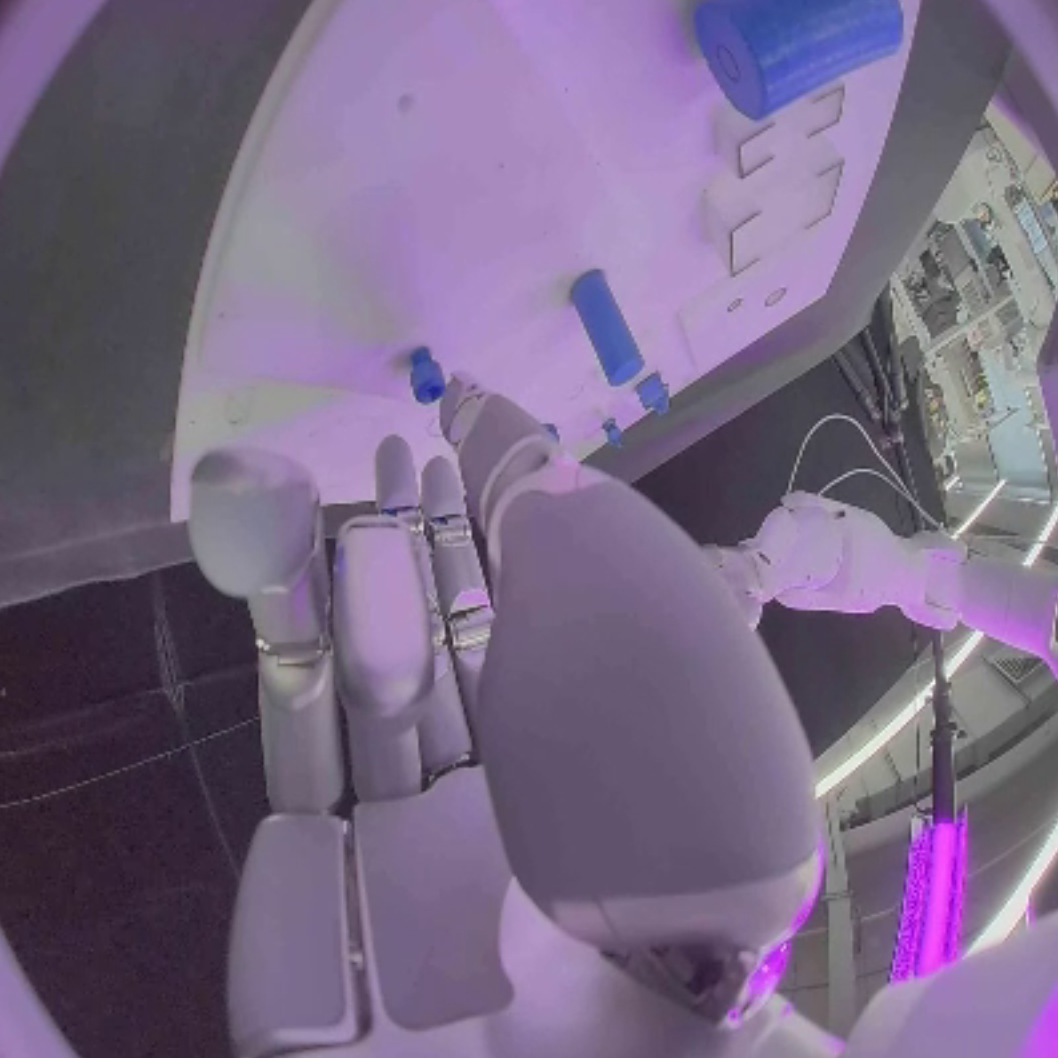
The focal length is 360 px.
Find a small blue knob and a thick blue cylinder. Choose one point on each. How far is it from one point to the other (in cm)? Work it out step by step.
Small blue knob: at (425, 374), depth ~ 13.1 cm
Thick blue cylinder: at (616, 347), depth ~ 12.8 cm
Offset in the image plane ~ 7.5 cm
Depth offset = 13.1 - 12.8 = 0.3 cm
Total distance = sqrt(offset in the image plane**2 + depth offset**2) = sqrt(7.5**2 + 0.3**2) = 7.5 cm
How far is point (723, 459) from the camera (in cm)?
70.0
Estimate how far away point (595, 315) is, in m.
0.131
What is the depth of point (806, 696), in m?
0.869
